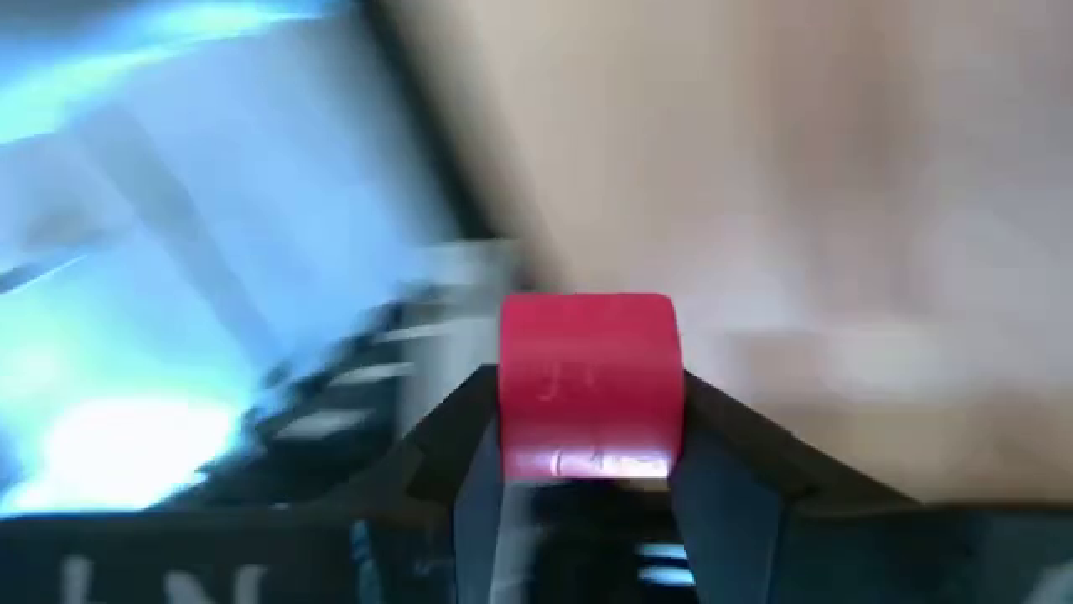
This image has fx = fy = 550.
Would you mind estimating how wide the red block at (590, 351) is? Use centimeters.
I'd say 2.9 centimeters.

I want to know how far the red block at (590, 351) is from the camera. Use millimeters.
About 87 millimeters.

